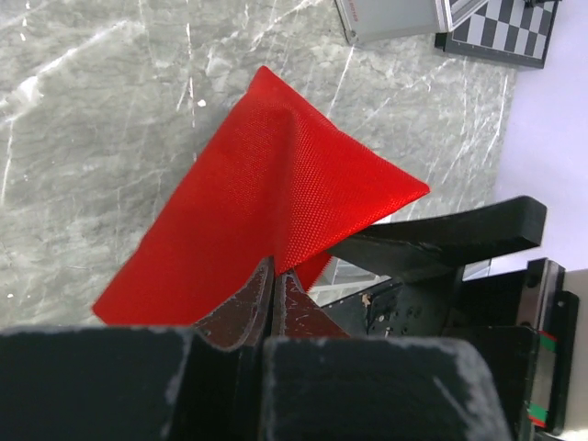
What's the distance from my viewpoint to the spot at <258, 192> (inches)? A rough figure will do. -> 7
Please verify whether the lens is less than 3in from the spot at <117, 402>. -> Yes
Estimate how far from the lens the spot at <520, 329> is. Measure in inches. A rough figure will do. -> 5
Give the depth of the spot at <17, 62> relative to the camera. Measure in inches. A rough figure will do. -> 9
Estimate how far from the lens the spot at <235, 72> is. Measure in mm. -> 319
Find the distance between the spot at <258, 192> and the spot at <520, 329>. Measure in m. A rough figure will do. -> 0.12
